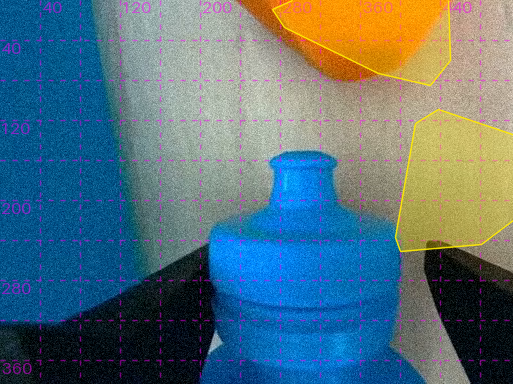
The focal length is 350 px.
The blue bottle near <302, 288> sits 71 mm from the camera.
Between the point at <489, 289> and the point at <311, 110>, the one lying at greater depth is the point at <311, 110>.
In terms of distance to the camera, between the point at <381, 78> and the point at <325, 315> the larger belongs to the point at <381, 78>.
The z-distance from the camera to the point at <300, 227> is 78 mm.
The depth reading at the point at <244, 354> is 78 mm.
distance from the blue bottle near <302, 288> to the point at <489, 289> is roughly 41 mm
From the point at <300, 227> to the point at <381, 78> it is 59 mm.
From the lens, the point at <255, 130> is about 118 mm away.
